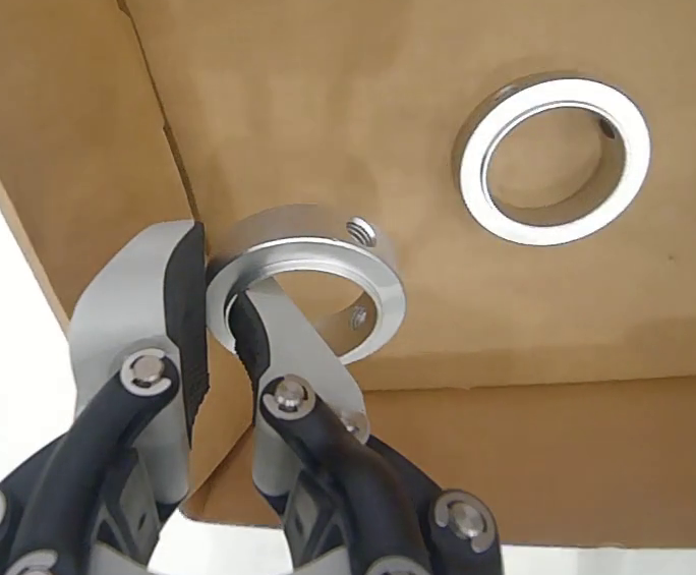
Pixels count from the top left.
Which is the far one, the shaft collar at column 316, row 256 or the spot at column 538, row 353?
spot at column 538, row 353
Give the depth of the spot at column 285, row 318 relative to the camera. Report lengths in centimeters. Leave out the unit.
10.9
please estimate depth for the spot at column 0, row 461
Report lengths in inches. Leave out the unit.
10.9
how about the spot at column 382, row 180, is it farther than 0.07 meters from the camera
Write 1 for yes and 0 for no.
1
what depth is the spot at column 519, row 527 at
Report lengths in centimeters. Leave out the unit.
16.6
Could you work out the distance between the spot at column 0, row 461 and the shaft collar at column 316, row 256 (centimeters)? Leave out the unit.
30.3
